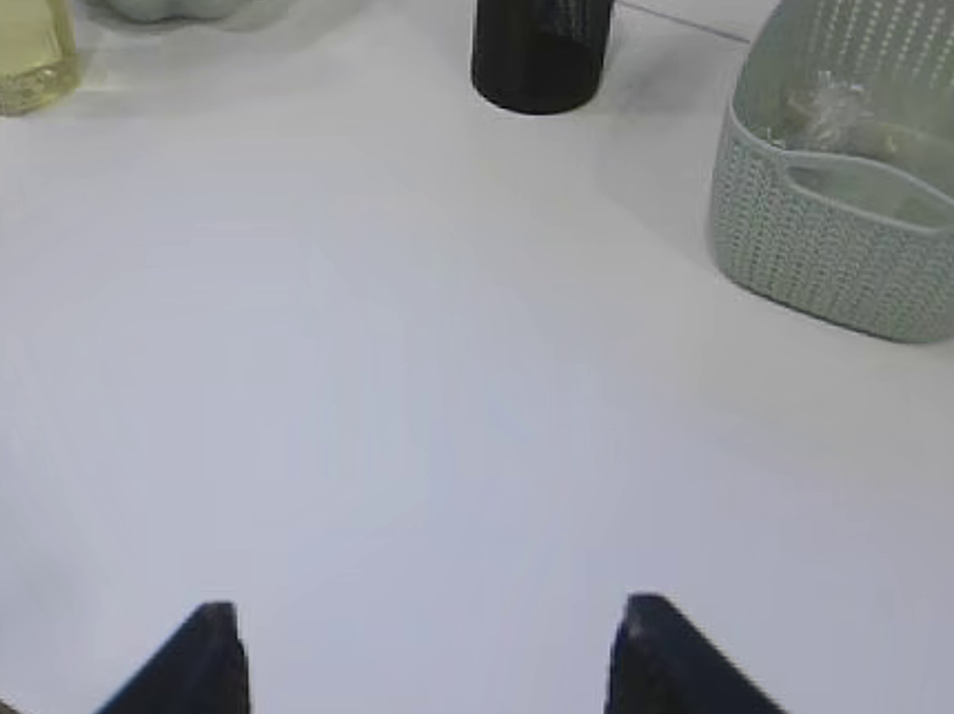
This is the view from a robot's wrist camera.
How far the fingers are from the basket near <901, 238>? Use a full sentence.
The gap from the gripper tips to the basket near <901, 238> is around 0.41 m.
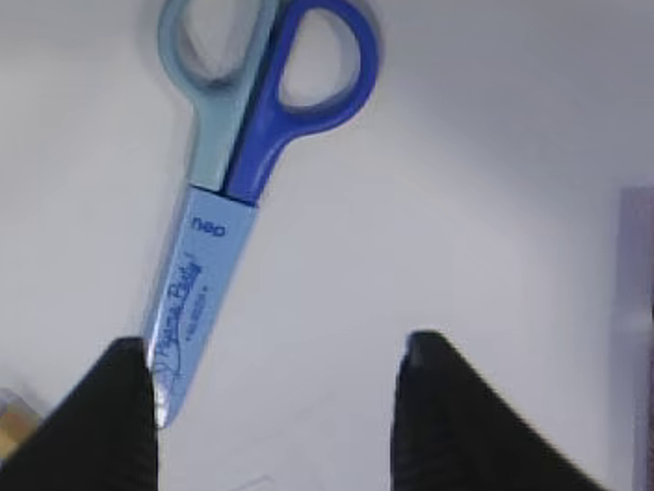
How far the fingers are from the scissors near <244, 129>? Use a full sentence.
The gap from the gripper tips to the scissors near <244, 129> is around 0.10 m.
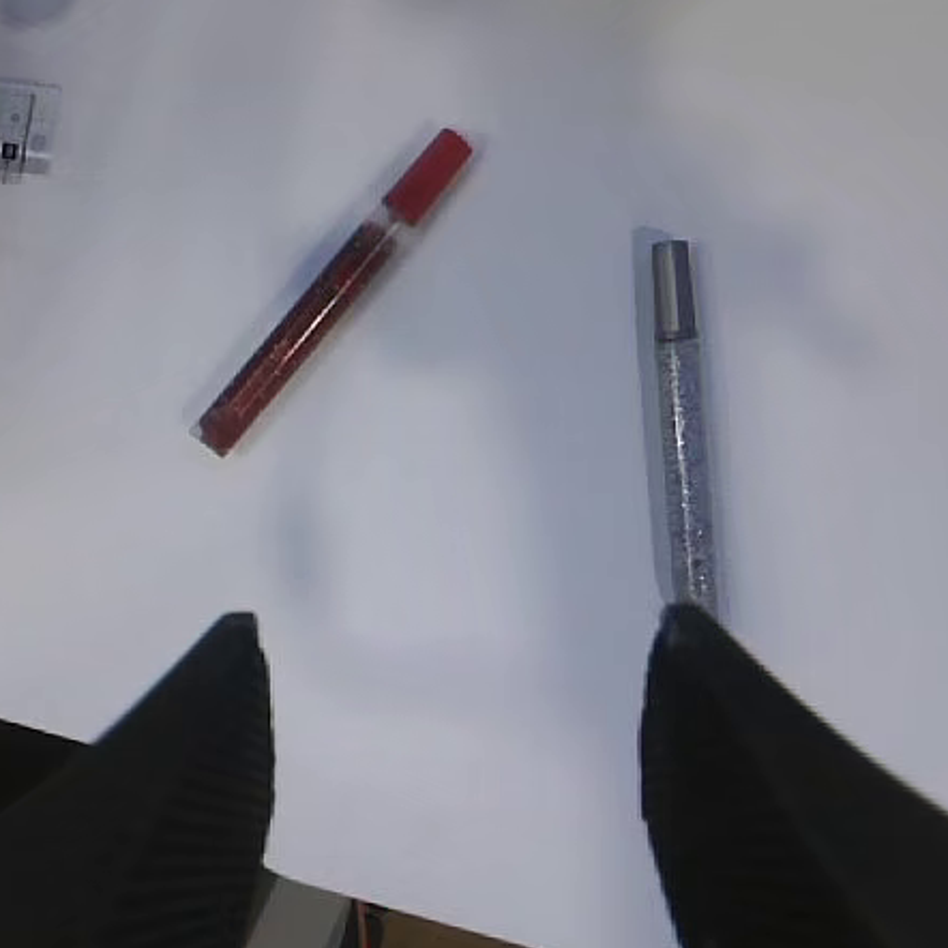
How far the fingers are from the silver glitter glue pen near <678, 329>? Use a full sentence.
The gap from the gripper tips to the silver glitter glue pen near <678, 329> is around 0.24 m.
